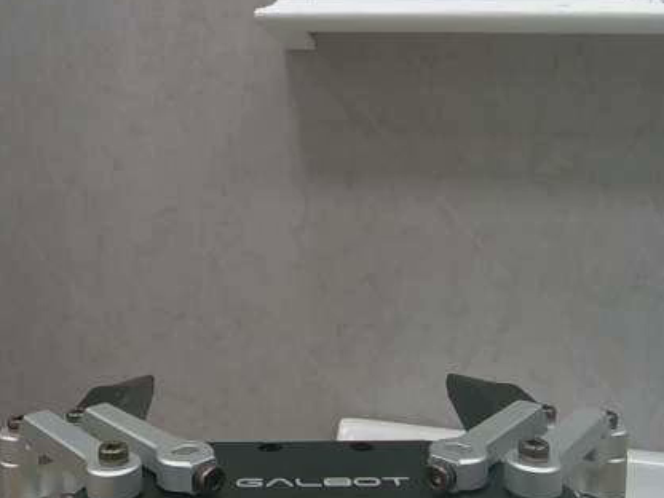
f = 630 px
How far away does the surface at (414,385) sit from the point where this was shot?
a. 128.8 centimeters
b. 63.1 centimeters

b.

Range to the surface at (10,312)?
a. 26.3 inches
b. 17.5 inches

a.

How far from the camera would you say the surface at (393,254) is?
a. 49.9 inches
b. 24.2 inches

b.

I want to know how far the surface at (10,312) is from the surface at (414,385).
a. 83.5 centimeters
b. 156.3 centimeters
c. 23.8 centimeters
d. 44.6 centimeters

d.

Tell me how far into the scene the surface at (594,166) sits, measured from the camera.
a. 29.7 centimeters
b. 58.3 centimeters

b.

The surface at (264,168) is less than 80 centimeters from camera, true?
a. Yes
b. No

a.

